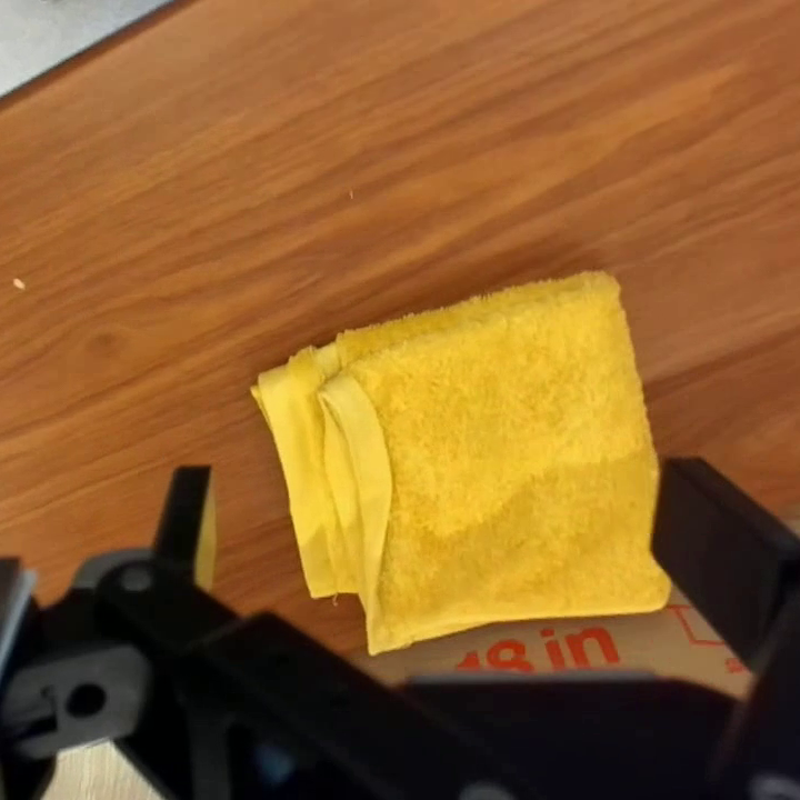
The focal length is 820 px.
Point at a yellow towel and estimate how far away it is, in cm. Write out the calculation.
Pixel: (458, 423)
Edge pixels: (291, 512), (649, 434)
Size in the image = √((649 - 291)² + (512 - 434)²) = 366 px
True size ≈ 18.1 cm
Distance = focal length · true size / size in the image = 820 · 18.1 / 366 = 40.6 cm
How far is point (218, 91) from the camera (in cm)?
36.7
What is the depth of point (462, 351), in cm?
37.7
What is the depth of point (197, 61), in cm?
36.2
